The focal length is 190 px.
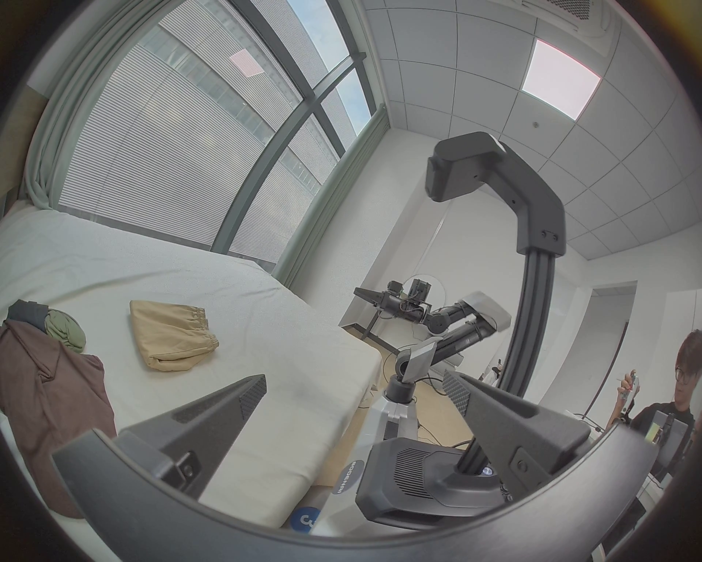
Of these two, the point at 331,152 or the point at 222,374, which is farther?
the point at 331,152

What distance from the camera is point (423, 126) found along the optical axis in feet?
6.365

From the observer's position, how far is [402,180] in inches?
84.80

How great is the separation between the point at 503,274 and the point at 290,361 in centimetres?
302.2

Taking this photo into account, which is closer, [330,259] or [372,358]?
[372,358]

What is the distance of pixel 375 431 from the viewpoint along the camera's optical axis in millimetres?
380

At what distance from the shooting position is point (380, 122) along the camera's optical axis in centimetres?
203.2

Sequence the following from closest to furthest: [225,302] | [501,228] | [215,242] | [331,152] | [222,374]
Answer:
[222,374], [225,302], [215,242], [331,152], [501,228]

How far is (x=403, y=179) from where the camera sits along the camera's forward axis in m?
2.150

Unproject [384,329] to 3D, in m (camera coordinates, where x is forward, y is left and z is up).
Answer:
(2.834, -0.510, -0.734)

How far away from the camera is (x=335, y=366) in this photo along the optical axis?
0.827 metres

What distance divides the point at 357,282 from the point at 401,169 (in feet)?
5.120

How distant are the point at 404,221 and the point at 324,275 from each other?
1255 millimetres

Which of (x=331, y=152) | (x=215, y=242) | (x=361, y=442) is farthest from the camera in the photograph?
(x=331, y=152)

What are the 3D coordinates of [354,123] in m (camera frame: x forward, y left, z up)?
(1.910, -0.049, 1.943)

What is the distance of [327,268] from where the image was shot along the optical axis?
7.587 feet

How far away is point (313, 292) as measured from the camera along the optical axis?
2.330 meters

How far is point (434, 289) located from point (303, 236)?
190.7cm

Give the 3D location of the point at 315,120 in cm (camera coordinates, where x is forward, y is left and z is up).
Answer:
(151.0, 34.8, 159.1)

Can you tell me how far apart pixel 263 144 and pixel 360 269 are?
163.8 cm

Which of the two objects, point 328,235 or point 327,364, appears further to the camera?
point 328,235

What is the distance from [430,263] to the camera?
2672 mm

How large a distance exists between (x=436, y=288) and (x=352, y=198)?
5.625 ft
